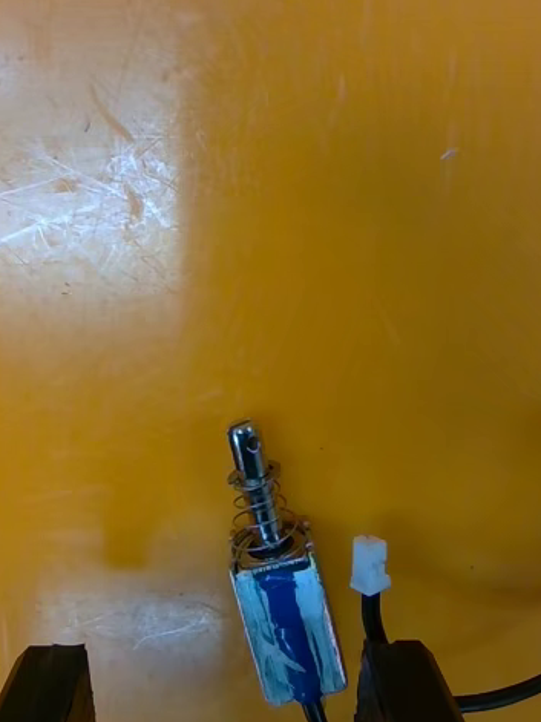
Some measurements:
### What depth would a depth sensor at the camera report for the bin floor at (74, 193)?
10.2 centimetres.

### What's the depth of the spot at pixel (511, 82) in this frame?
10.0 centimetres.

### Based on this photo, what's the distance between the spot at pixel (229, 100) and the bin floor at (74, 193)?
3.0 centimetres.

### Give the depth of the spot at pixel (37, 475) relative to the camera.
11.4 centimetres.

